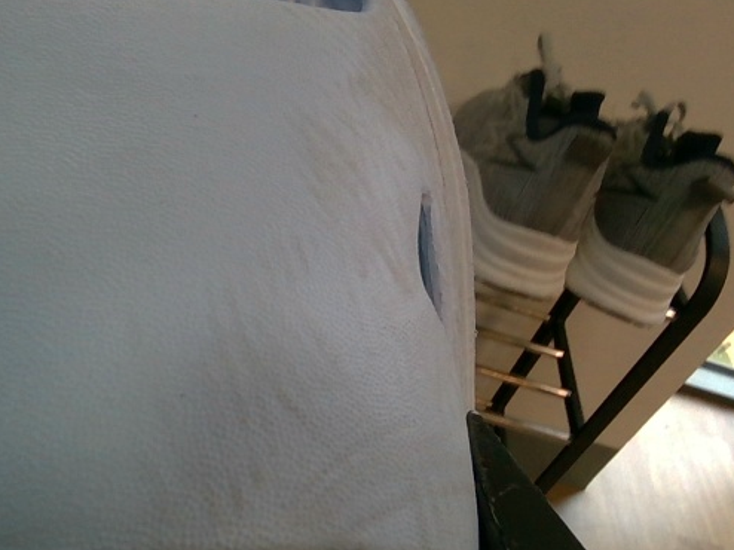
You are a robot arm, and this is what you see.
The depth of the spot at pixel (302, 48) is 8.4cm.
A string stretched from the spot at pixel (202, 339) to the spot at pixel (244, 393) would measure 0.7cm.
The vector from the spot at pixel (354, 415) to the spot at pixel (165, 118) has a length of 4.1cm.
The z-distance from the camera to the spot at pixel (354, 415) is 6.4cm.
